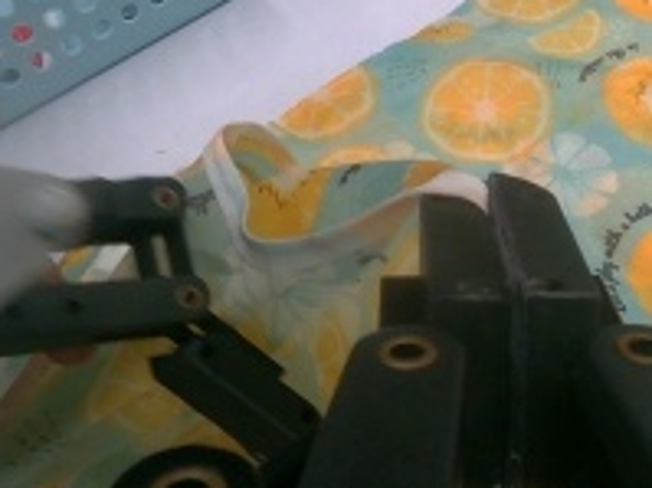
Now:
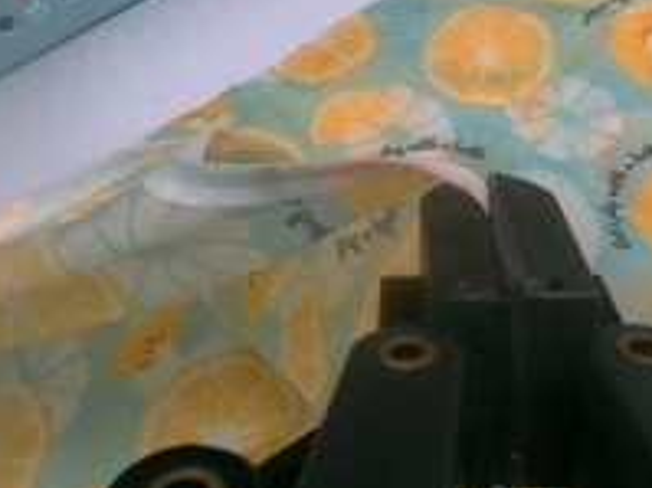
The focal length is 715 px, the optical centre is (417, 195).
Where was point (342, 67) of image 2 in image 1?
[342, 121]
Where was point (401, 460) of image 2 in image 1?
on the gripper
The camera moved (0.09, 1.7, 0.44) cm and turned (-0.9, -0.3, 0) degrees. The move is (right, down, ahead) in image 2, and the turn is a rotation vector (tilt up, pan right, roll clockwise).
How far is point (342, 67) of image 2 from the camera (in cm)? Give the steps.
In image 1: (342, 121)
Lens distortion: small
Without the rotation = (342, 121) rotated by (0.9, 0.3, 0) degrees = (346, 110)
Parallax in y = 110 - 67 = 43 px
Pixels from centre = 110 - 195 = -85 px
Depth = (focal length * move down - pixels from centre * move ahead) / parallax = (715 * 1.7 - (-85) * 0.44) / 43 = (1215.5 - (-37.4)) / 43 = 1252.9 / 43 = 29.1 cm
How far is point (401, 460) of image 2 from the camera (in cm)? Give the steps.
In image 1: it moves with the camera, so can't triangulate
Depth by eye: about 5.8 cm
